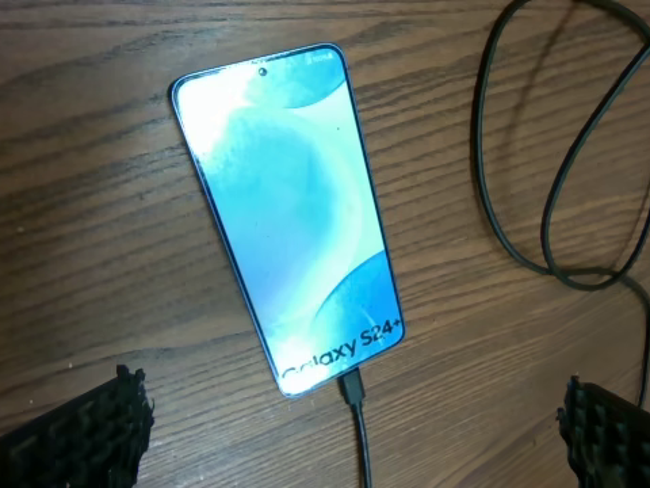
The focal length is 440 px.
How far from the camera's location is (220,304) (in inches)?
8.19

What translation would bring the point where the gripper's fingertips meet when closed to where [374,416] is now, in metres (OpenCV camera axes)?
(0.023, 0.070, 0.167)

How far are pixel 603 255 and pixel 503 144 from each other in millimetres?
139

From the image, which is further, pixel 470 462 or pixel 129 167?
pixel 470 462

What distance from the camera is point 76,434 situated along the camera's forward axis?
0.250 feet

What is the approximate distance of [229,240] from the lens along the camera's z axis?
0.195 meters

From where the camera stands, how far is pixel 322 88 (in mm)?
192

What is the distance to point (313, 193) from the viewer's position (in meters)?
0.203

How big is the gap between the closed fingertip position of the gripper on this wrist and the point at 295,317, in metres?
0.123

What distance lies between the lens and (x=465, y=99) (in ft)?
0.763

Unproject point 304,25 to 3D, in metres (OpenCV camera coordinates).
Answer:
(-0.009, -0.095, 0.192)

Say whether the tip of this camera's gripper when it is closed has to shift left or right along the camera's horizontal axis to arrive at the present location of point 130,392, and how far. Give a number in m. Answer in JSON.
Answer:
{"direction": "left", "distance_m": 0.046}

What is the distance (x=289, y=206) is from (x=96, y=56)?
0.300ft

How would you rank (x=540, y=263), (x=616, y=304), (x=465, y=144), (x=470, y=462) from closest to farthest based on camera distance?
(x=465, y=144) < (x=540, y=263) < (x=470, y=462) < (x=616, y=304)

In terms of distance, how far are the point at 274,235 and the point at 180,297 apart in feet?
0.162

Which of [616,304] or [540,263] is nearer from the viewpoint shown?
[540,263]

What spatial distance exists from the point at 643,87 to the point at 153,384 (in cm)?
35.5

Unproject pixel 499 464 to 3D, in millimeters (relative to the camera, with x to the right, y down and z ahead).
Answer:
(133, 168, 323)

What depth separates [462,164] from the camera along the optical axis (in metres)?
0.243

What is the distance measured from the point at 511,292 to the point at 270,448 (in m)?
0.177

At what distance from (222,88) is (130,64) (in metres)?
0.034

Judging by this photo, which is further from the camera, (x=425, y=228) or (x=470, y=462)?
(x=470, y=462)

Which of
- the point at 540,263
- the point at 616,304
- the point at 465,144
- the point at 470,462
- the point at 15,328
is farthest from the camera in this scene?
the point at 616,304

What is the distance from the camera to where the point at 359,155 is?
20.6 cm

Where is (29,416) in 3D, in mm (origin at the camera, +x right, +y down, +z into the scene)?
(-121, 71, 189)

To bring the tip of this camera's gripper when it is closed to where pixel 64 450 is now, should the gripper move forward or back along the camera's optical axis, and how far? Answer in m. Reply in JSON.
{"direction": "back", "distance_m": 0.021}

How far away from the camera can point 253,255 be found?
0.200 metres
